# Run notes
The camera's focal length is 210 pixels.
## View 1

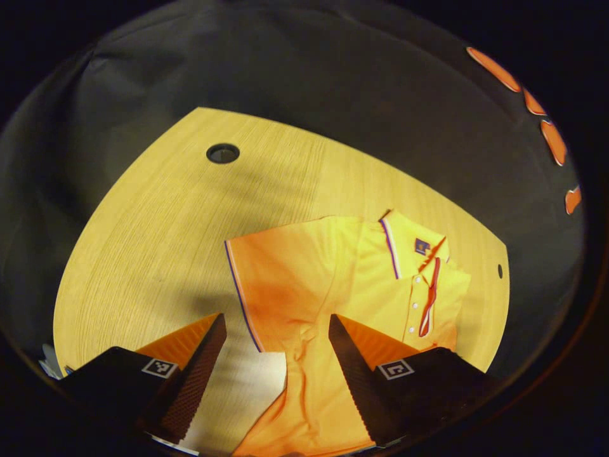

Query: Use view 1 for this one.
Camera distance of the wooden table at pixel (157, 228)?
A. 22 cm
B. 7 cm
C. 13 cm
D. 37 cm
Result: A
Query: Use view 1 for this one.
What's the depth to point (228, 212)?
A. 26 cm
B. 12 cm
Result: A
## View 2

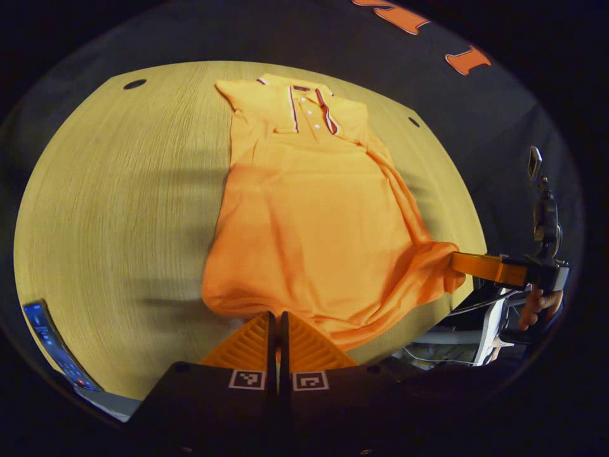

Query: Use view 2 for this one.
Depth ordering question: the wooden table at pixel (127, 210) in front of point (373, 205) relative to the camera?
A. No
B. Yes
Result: B
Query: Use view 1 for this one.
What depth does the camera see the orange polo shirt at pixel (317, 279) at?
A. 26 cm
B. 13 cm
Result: A
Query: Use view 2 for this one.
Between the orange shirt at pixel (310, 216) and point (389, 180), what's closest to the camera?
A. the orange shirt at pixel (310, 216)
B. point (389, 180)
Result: A
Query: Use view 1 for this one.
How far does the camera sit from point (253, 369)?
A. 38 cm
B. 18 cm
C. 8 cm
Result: B
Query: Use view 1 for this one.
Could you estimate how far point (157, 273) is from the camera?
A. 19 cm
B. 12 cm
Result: A
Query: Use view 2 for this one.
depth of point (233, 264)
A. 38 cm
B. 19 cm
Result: B
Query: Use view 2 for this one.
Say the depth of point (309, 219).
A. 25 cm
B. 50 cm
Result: A
